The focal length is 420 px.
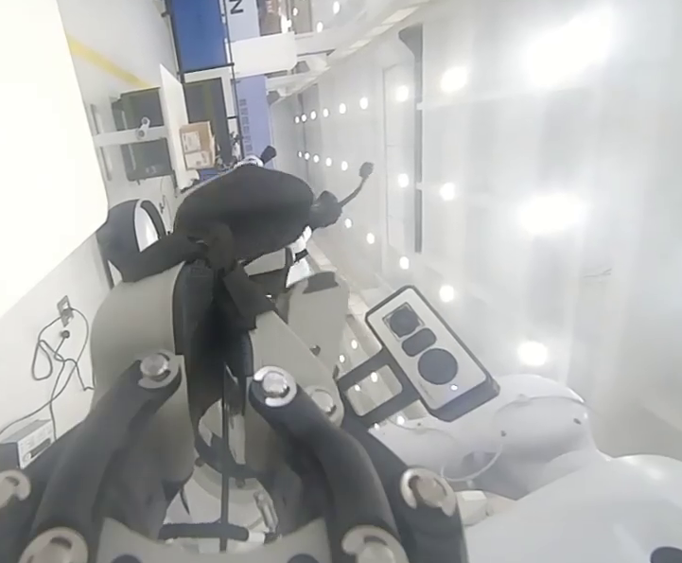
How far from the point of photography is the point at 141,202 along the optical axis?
2268 millimetres

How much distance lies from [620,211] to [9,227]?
185.93 inches

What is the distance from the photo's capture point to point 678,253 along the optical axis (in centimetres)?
403.1

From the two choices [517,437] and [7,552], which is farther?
[517,437]

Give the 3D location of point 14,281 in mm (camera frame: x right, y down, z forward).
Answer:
(-319, 0, 345)

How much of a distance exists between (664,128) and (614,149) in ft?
1.126

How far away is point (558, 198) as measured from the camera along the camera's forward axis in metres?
4.719

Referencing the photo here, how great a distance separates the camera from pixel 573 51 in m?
4.446

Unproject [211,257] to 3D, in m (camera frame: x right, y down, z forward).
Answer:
(-0.038, -0.007, 0.117)

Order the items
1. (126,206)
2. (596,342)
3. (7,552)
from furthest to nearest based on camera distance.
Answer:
1. (596,342)
2. (126,206)
3. (7,552)

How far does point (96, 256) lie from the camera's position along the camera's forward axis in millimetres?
2130

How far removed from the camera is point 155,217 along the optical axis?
8.011 feet

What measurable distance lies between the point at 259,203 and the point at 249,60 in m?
6.473

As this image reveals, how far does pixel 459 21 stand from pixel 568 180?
232.8 centimetres

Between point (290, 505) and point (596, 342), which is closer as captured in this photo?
point (290, 505)

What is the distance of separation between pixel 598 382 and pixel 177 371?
5.171 m

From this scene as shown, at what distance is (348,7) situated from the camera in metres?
6.325

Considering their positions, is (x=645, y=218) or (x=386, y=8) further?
(x=386, y=8)

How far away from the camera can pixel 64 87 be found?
529 millimetres

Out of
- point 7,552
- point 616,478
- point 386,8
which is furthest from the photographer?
point 386,8

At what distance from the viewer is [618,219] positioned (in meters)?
4.336

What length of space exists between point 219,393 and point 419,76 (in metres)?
6.586

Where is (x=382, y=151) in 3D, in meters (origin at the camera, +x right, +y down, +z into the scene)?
(0.514, -1.970, 6.788)
